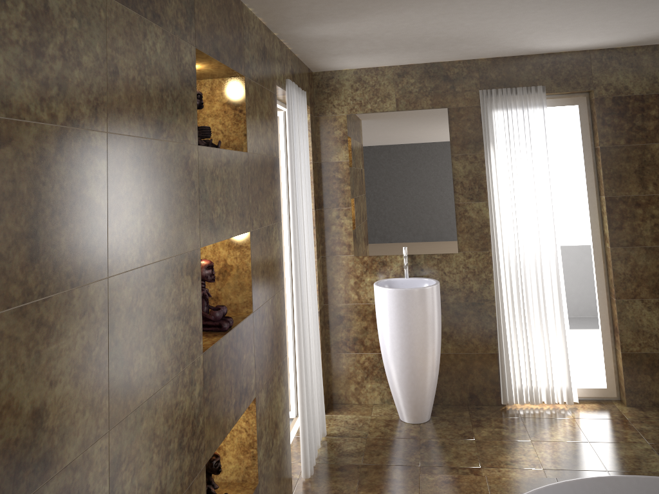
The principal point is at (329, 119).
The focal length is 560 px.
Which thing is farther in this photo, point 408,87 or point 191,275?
point 408,87

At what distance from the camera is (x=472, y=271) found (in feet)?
13.3

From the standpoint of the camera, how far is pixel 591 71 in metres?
4.07

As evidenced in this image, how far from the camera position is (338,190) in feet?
14.0

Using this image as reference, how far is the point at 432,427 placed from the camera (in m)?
3.64

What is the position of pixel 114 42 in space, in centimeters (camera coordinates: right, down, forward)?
(-57, -20, 147)

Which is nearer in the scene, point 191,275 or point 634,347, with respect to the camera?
point 191,275

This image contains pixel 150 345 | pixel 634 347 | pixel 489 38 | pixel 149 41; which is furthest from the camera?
pixel 634 347

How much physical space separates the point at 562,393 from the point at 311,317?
1.88 m

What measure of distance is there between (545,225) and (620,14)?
158 cm

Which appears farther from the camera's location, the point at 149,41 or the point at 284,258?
the point at 284,258

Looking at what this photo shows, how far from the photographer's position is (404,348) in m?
3.66

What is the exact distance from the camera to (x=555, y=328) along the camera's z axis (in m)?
3.89

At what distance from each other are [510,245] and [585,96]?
1259 millimetres

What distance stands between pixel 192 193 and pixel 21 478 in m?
0.97

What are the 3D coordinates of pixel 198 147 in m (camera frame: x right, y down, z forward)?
(-0.47, 0.10, 1.99)

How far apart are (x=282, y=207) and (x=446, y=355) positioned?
1.60m

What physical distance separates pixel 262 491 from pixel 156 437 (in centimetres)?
119

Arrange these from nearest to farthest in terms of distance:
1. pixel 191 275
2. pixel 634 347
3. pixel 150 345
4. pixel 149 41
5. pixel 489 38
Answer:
pixel 150 345 < pixel 149 41 < pixel 191 275 < pixel 489 38 < pixel 634 347

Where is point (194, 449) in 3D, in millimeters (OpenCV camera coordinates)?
(-433, 1063, 1786)

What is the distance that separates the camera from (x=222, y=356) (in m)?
2.08

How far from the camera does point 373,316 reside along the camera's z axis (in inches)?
163

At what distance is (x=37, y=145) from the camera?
1.14m
